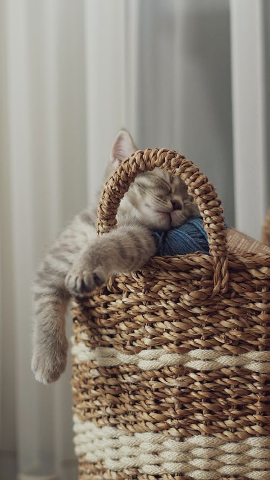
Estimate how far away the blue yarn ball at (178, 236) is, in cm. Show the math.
Opposite edges: (153, 235), (207, 236)
Real size ≈ 6.5 cm
Size in the image = √((207 - 153)² + (236 - 235)²) = 54 px
Focal length ≈ 1110 px
Depth = focal length · real size / size in the image = 1110 · 6.5 / 54 = 133.6 cm
